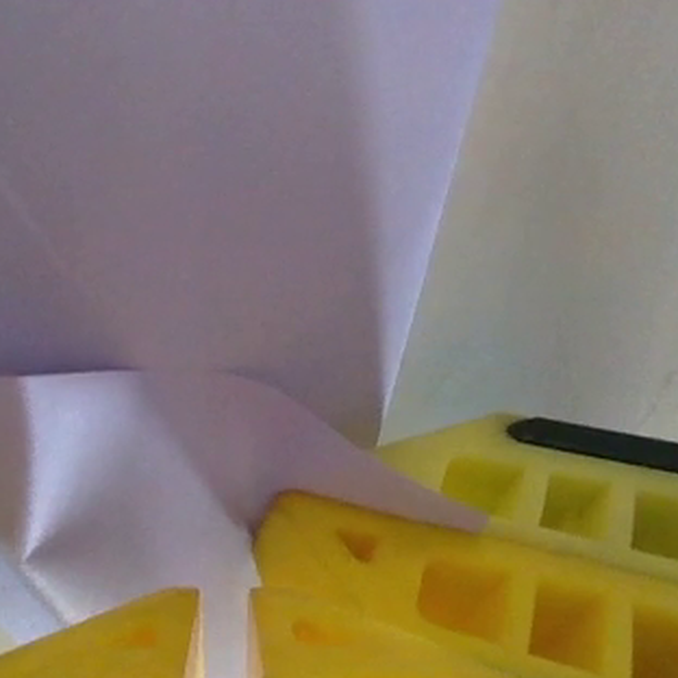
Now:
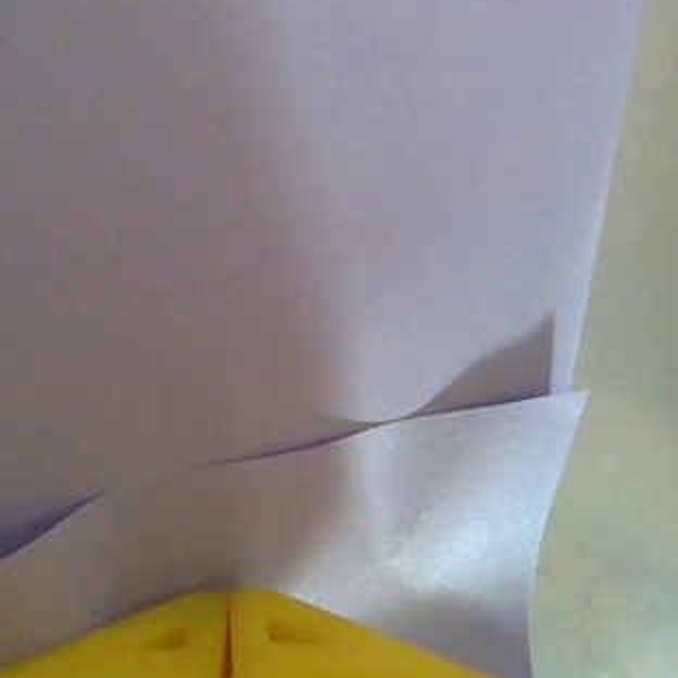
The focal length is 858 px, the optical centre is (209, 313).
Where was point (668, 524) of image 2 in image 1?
hidden
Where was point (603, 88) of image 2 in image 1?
[461, 54]
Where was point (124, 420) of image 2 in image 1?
[54, 260]
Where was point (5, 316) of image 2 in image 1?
out of view
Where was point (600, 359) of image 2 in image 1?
[447, 292]
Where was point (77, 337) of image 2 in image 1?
[22, 177]
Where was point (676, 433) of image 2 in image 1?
[505, 373]
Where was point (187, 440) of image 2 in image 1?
[104, 289]
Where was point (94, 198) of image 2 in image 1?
[49, 57]
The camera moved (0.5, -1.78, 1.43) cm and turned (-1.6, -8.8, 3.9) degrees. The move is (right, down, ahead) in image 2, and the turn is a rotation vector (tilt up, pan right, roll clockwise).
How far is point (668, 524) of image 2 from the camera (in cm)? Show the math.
Same point in image 1: hidden, so can't triangulate
Depth by eye: about 15.1 cm
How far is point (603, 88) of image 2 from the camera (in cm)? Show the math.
Same point in image 1: (461, 54)
Lens distortion: small
Corrected for the turn = (461, 54) rotated by (1.6, 8.8, -3.9) degrees = (594, -11)
Parallax in y = -11 - 88 = -99 px
Pixels from centre = -11 - 313 = -324 px
Depth = (focal length * move down - pixels from centre * move ahead) / parallax = (858 * (-1.78) - (-324) * 1.43) / (-99) = (-1527.24 - (-463.32)) / (-99) = -1063.92 / (-99) = 10.7 cm
